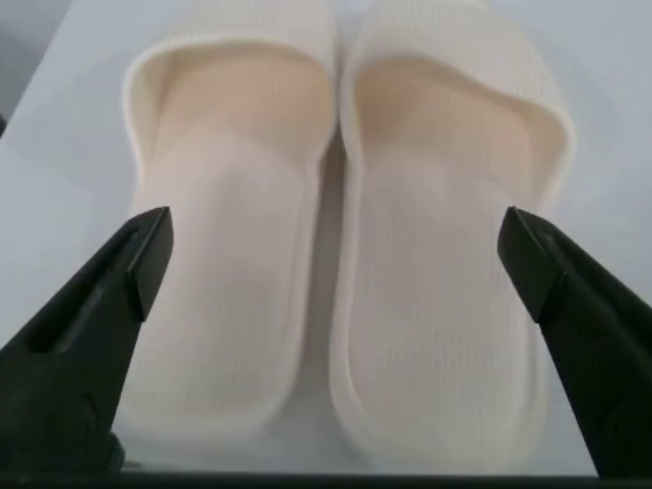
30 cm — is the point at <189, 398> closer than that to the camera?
Yep.
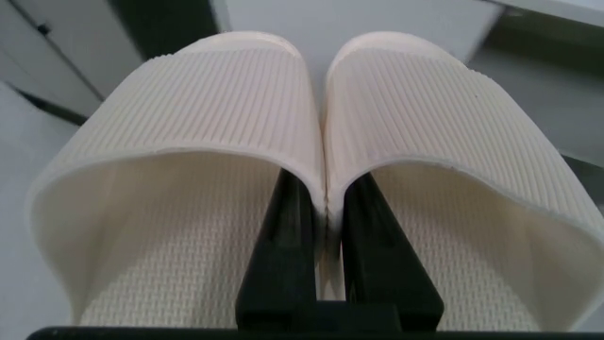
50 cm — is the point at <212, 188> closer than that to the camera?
Yep.
